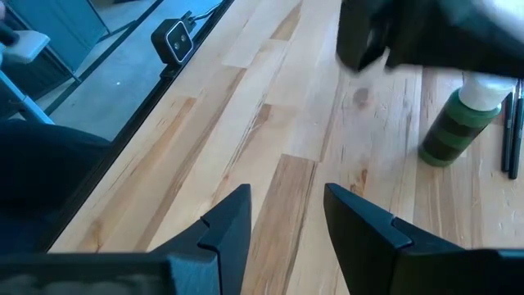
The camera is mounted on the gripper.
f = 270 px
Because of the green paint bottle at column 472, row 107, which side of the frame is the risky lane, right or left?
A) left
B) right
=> B)
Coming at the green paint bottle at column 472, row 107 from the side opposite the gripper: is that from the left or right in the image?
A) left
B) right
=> B)
